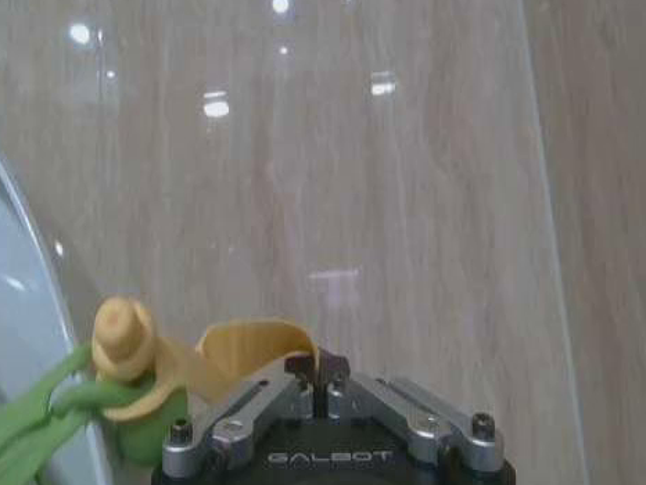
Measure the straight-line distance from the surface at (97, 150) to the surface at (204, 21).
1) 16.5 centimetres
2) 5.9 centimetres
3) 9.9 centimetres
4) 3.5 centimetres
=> 1
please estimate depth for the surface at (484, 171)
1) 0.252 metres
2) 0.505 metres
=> 2
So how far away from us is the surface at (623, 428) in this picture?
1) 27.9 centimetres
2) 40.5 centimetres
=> 2
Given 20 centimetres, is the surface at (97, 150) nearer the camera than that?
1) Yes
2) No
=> 2
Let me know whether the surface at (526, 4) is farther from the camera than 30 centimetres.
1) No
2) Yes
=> 2
